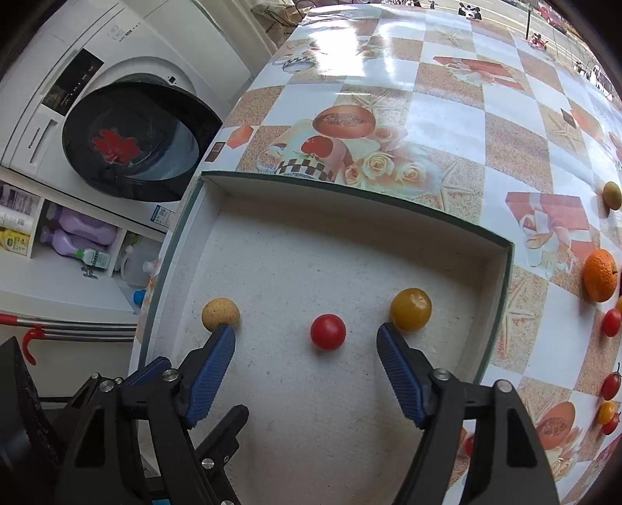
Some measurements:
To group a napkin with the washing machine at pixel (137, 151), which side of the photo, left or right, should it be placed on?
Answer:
left
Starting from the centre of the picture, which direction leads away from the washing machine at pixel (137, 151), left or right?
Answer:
right
